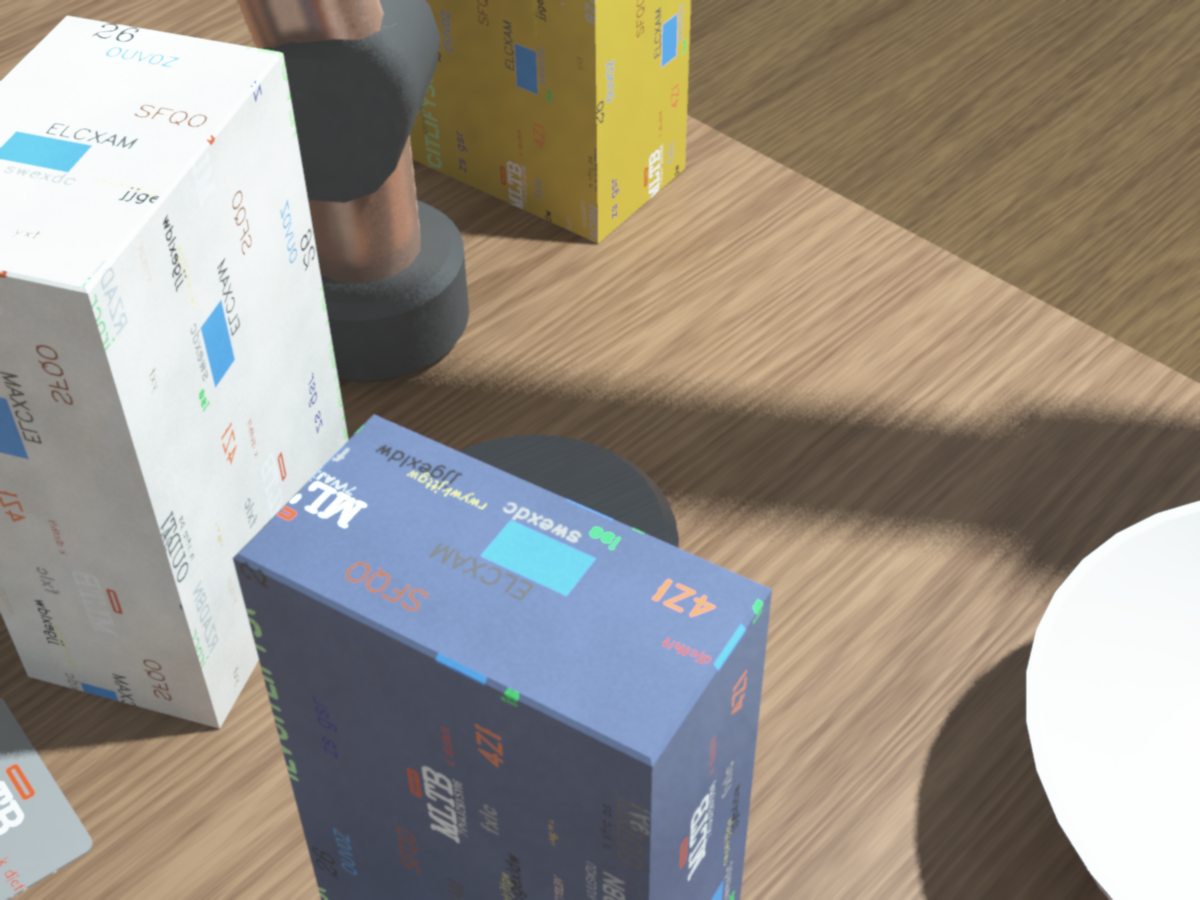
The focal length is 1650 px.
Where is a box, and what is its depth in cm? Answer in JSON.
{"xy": [151, 357], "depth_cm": 38.0}
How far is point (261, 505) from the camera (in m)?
0.46
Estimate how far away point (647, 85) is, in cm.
59.2
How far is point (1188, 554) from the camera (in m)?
0.46
